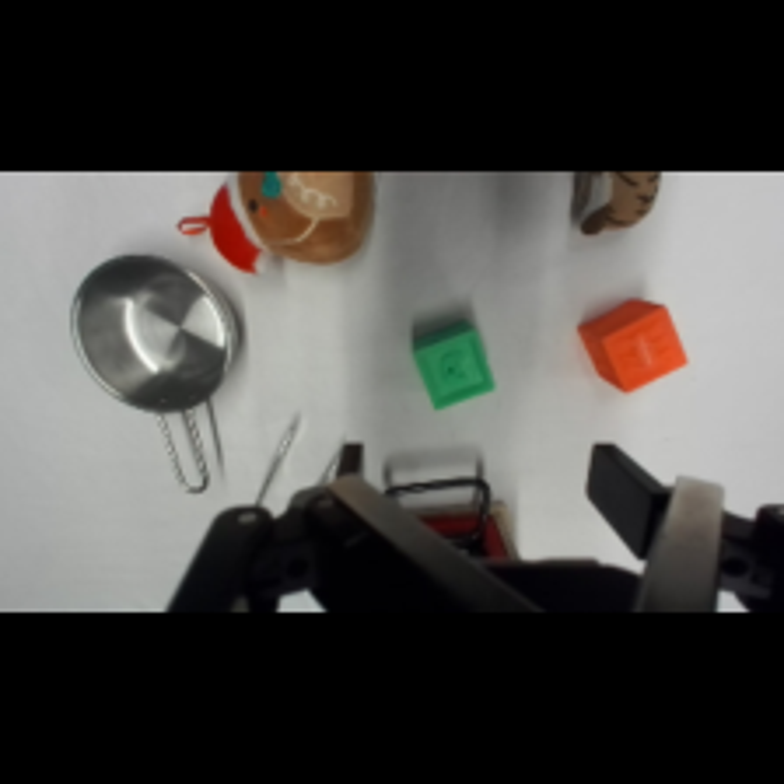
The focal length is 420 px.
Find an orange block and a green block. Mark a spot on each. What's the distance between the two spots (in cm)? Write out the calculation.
Orange block: at (631, 344), depth ≈ 33.8 cm
Green block: at (453, 362), depth ≈ 35.5 cm
Gap in the image plane ≈ 14.1 cm
Depth gap = 35.5 − 33.8 = 1.7 cm
Total distance = √(gap in the image plane² + depth gap²) = √(14.1² + 1.7²) = 14.2 cm
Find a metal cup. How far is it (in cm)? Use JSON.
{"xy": [155, 334], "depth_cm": 39.7}
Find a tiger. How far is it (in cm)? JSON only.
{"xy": [614, 197], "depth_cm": 30.7}
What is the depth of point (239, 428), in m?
0.428
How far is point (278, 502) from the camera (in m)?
0.453
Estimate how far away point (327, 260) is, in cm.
32.4
